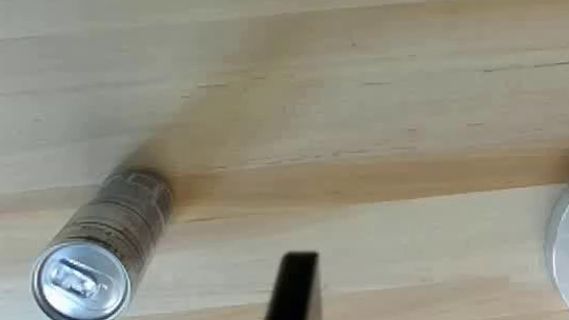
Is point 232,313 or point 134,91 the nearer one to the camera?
point 134,91

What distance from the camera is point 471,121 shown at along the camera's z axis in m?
0.524

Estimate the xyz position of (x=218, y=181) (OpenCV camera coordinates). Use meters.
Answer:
(-0.044, 0.015, 0.541)

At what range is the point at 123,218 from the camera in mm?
451

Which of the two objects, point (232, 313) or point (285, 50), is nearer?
point (285, 50)

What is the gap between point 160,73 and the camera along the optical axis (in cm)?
52.2

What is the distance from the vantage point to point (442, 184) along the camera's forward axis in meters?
0.536

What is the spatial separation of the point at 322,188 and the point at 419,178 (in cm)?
6.8

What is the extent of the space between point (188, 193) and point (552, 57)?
266 mm

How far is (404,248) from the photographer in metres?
0.550

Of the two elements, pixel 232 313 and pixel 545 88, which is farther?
pixel 232 313

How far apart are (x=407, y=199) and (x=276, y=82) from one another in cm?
12.3

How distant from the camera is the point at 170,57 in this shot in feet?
1.702

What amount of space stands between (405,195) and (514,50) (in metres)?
0.125

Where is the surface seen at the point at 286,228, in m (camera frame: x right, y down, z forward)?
(0.002, 0.049, 0.548)

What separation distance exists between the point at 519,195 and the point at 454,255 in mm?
64

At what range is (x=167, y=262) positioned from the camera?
559 mm

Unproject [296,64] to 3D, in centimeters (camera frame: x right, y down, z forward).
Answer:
(0.9, -6.3, 51.7)

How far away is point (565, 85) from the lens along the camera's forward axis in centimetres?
51.5

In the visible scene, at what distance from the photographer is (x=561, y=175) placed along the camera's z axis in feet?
1.745

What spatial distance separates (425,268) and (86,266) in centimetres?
24.8
